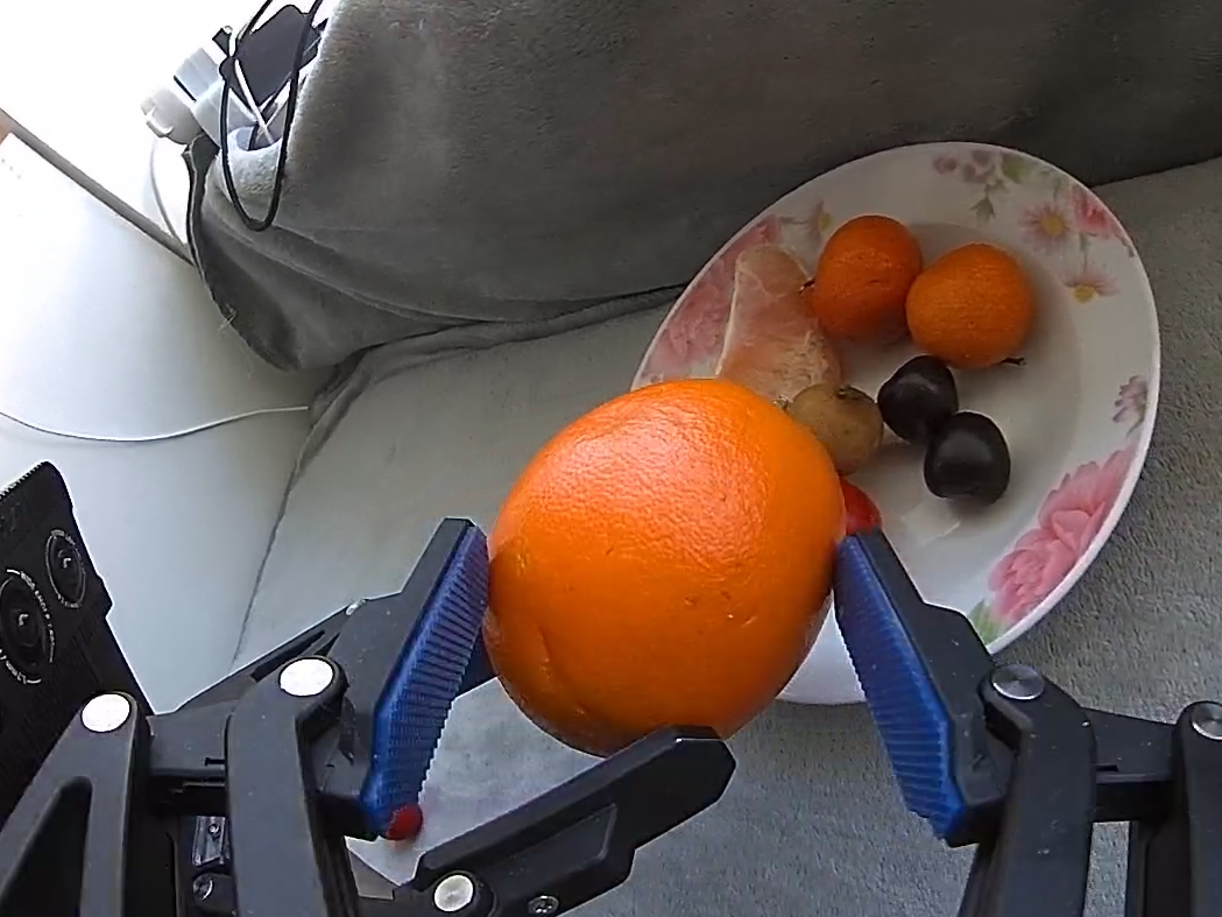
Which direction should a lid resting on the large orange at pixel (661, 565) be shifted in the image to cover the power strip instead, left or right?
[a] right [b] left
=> [b]
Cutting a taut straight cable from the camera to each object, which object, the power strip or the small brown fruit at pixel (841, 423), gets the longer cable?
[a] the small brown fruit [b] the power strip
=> [b]
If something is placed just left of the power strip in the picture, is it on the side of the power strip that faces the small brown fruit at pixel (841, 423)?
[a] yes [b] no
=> [b]
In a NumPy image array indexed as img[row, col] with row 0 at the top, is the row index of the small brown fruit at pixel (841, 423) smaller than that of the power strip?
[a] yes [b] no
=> [b]
